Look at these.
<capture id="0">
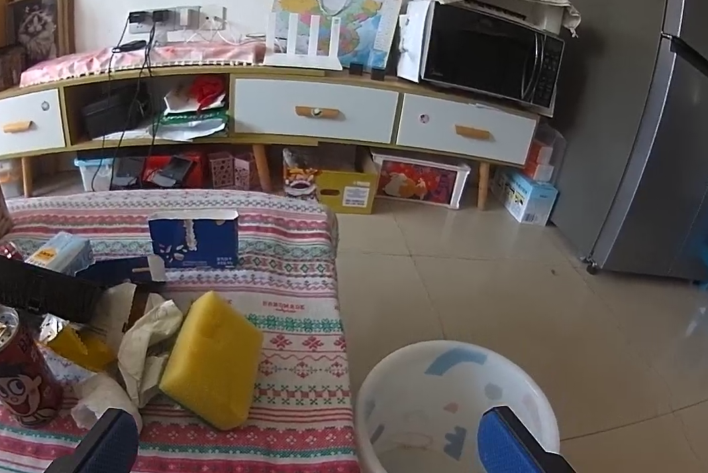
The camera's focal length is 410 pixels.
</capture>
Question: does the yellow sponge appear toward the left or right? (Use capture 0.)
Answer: left

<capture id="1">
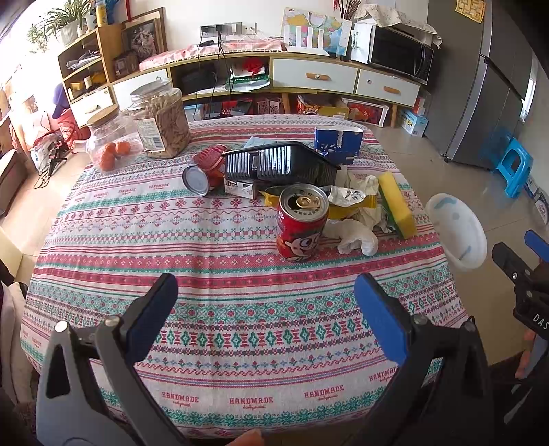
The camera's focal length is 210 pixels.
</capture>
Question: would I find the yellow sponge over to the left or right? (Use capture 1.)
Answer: right

